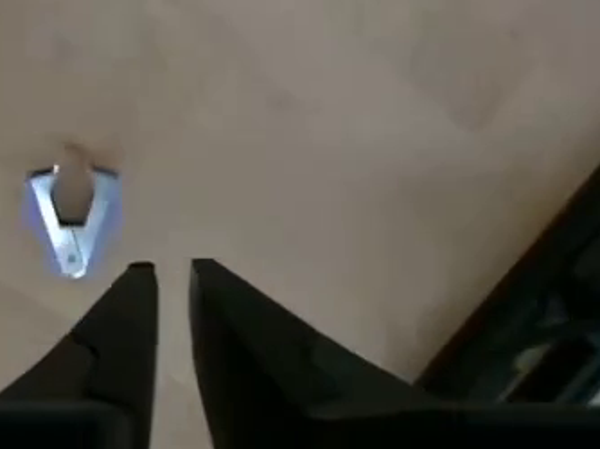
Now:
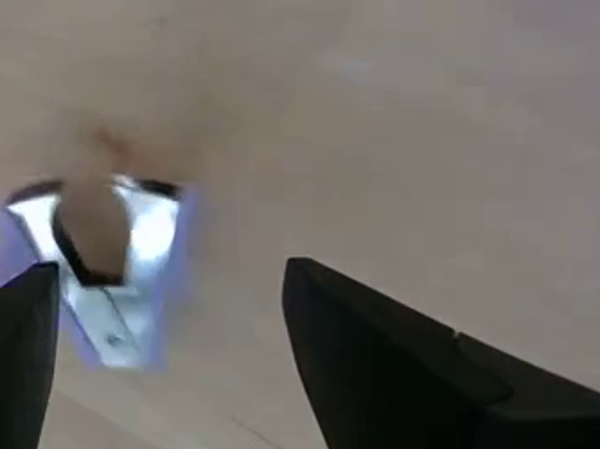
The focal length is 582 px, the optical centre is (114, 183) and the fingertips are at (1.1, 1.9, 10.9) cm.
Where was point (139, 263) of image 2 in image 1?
[93, 214]
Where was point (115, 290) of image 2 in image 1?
[78, 230]
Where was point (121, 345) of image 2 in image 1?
[74, 262]
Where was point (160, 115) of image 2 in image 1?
[105, 134]
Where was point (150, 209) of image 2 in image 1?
[99, 183]
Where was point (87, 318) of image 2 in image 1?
[58, 246]
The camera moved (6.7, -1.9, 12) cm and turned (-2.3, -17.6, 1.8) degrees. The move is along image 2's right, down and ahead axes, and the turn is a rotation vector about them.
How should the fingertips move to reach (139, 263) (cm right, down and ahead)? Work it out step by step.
Same point in image 1: (93, 214)
Lens distortion: small
Without the rotation = (93, 214) rotated by (2.3, 17.6, -1.8) degrees = (276, 189)
Parallax in x = 276 − 139 = 137 px
Pixels from centre = 276 − 114 = 162 px
Depth = (focal length × move right − pixels from centre × move ahead) / parallax = (582 × 6.7 − 162 × 12) / 137 = (3899.4 − 1944) / 137 = 1955.4 / 137 = 14.3 cm
Right of the camera = (x − centre x) × depth / focal length = (139 − 114) × 14.3 / 582 = 0.6 cm
Down from the camera = (y − centre y) × depth / focal length = (263 − 183) × 14.3 / 582 = 2.0 cm
From the fingertips = (right, down, depth) − fingertips = (0.6, 2.0, 14.3) − (1.1, 1.9, 10.9) = (-0.5, 0.1, 3.4) cm
Would closing now pinch that exact spot? no
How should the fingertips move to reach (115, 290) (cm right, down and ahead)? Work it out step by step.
Same point in image 1: (78, 230)
Lens distortion: small
Without the rotation = (78, 230) rotated by (2.3, 17.6, -1.8) degrees = (261, 206)
Parallax in x = 261 − 115 = 146 px
Pixels from centre = 261 − 114 = 147 px
Depth = (focal length × move right − pixels from centre × move ahead) / parallax = (582 × 6.7 − 147 × 12) / 146 = (3899.4 − 1764) / 146 = 2135.4 / 146 = 14.6 cm
Right of the camera = (x − centre x) × depth / focal length = (115 − 114) × 14.6 / 582 = 0.0 cm
Down from the camera = (y − centre y) × depth / focal length = (290 − 183) × 14.6 / 582 = 2.7 cm
From the fingertips = (right, down, depth) − fingertips = (0.0, 2.7, 14.6) − (1.1, 1.9, 10.9) = (-1.1, 0.8, 3.7) cm
Would closing now pinch that exact spot? no
